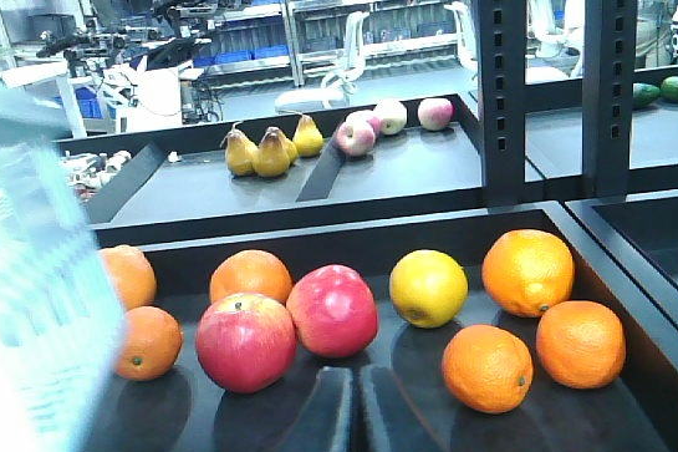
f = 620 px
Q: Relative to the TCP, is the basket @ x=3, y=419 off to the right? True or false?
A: false
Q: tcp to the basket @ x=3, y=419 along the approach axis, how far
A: 11.5 centimeters
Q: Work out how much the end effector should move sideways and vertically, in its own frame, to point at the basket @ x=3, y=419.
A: left by 13.9 centimeters; down by 8.0 centimeters
